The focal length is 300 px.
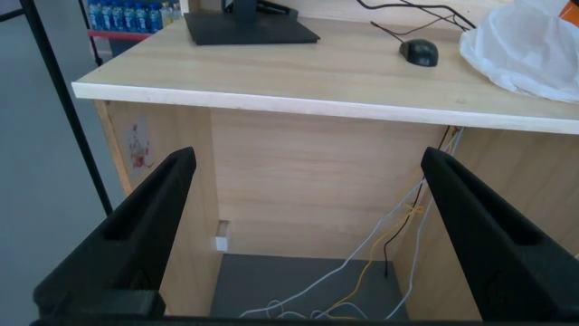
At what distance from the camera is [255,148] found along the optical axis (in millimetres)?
937

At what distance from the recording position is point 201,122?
77.3cm

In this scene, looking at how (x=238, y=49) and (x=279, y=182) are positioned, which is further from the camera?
(x=279, y=182)

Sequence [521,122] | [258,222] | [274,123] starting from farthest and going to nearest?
[258,222] → [274,123] → [521,122]

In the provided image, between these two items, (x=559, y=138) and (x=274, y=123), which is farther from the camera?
(x=274, y=123)

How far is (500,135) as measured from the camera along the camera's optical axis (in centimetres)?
72.1

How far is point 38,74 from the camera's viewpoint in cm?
209.9

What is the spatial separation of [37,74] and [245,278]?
2.17 meters

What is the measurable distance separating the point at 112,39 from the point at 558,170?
2025mm

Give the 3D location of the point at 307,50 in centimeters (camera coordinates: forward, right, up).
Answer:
(50.8, 3.3, 20.4)

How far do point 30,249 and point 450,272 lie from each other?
1674 millimetres

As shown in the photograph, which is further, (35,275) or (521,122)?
(35,275)

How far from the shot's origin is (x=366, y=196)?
1.06m

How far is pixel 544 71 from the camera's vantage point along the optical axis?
0.38m

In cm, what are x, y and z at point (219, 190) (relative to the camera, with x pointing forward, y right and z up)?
(104.9, -24.3, -7.9)

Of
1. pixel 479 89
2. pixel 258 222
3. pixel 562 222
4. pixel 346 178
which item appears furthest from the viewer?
pixel 258 222

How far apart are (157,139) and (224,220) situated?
26.27 inches

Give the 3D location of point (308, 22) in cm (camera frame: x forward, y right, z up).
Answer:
(67.6, 4.6, 33.6)

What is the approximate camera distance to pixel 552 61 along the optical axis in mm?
373

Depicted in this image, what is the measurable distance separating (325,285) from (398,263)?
0.32 m

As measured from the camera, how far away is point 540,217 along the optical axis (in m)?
0.61

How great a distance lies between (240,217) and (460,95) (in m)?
0.90

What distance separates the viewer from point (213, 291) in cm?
113.8
